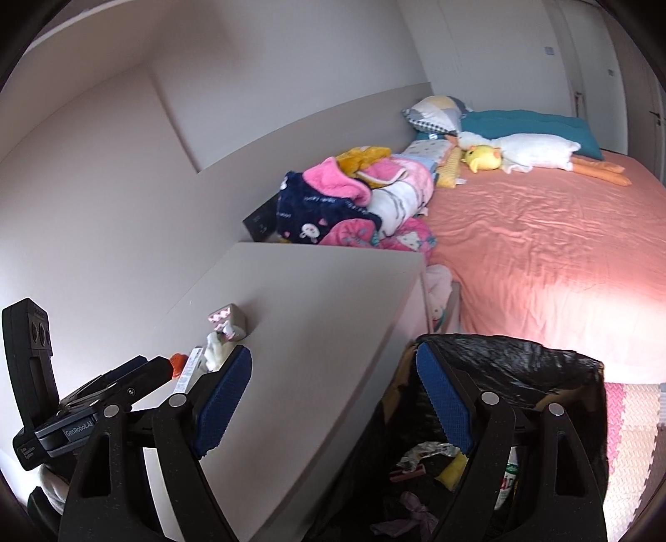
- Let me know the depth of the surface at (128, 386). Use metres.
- 0.111 metres.
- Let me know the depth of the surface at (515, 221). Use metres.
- 0.737 metres.
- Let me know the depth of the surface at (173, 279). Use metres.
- 0.522 metres.
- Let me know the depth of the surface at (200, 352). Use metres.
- 0.330 metres.
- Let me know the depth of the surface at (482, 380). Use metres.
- 0.334 metres.
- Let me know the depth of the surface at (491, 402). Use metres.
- 0.069 metres.
